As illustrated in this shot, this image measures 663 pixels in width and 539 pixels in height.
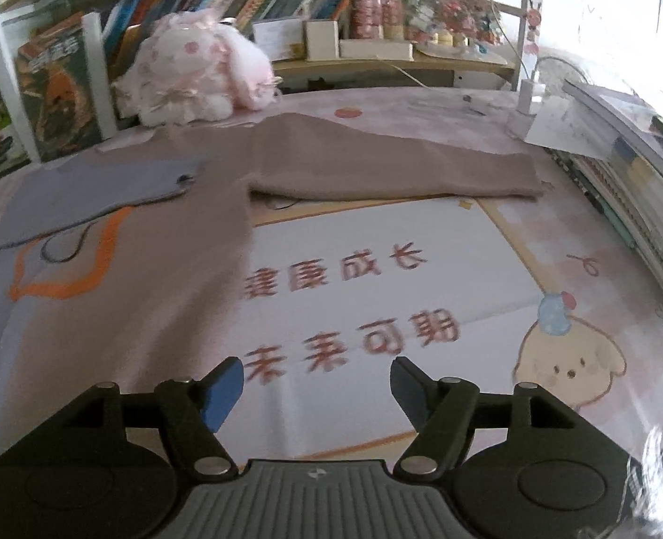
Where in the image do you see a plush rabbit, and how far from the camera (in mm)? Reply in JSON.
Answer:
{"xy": [195, 84], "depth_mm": 411}

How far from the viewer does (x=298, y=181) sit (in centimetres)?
31.5

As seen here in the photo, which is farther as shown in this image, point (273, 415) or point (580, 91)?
point (580, 91)

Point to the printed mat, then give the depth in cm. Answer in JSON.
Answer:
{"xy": [374, 296], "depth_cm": 23.6}

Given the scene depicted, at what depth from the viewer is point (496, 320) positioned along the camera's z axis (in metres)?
0.22

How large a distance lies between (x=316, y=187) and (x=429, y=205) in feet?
0.34

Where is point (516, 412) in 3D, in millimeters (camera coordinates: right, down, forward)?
(45, 34, 71)

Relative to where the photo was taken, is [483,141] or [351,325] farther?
[483,141]

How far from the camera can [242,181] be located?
308 millimetres

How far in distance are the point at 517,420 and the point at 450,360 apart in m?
0.14

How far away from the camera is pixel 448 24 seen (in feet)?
1.63

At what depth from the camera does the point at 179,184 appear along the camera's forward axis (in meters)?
0.32

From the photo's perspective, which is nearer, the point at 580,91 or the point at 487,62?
the point at 580,91

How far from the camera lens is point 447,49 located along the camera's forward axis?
543 millimetres

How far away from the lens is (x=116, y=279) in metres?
0.24

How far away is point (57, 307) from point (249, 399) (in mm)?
186

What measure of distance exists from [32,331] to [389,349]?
0.913ft

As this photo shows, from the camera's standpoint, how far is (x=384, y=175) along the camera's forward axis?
325mm

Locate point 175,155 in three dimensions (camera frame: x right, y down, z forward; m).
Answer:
(-0.186, -0.139, 0.376)
